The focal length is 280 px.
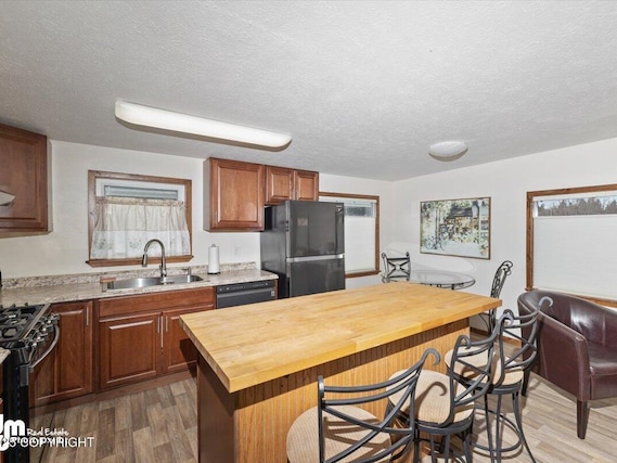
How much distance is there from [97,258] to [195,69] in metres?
2.43

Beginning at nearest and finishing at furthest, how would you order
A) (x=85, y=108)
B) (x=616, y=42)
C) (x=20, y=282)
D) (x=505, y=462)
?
1. (x=616, y=42)
2. (x=505, y=462)
3. (x=85, y=108)
4. (x=20, y=282)

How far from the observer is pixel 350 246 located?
4.73m

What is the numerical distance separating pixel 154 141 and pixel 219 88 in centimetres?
143

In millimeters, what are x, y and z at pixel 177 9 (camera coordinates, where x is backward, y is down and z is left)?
(-1137, -886, 518)

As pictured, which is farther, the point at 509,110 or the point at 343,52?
the point at 509,110

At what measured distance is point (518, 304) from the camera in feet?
8.23

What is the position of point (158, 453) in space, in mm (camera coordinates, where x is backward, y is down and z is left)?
(-1945, 1511, 1008)

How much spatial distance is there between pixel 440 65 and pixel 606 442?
2767 mm

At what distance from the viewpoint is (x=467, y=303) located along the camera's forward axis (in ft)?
5.85

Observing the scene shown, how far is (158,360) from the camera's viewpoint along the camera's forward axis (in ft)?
9.02

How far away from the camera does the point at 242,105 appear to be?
6.52 ft

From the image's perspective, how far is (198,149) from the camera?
305 centimetres

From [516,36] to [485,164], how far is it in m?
2.91

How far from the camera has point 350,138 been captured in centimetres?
268

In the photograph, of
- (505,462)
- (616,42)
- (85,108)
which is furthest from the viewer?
(85,108)

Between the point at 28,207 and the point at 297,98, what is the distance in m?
2.44

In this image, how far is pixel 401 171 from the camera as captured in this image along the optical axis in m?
4.26

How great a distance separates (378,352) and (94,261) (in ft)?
9.87

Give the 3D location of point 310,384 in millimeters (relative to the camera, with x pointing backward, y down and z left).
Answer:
(-1339, 736, -16)

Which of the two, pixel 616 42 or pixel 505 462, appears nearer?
pixel 616 42

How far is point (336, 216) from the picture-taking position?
3690 millimetres
